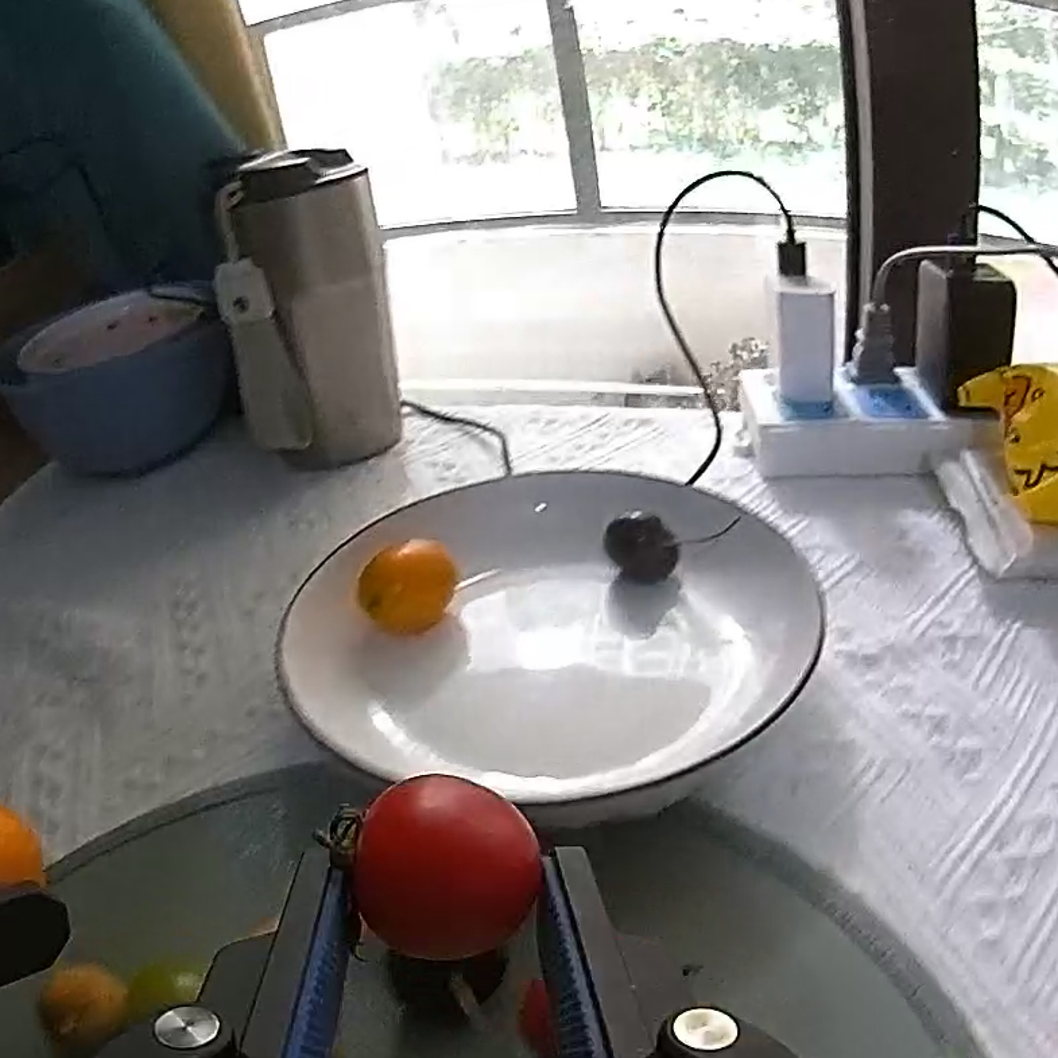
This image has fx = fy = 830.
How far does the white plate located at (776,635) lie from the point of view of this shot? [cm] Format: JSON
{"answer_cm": 25.2}
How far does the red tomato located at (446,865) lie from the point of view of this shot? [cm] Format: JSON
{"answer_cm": 11.0}
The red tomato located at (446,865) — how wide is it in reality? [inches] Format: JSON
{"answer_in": 1.0}
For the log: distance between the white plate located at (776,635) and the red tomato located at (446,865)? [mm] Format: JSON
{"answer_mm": 182}
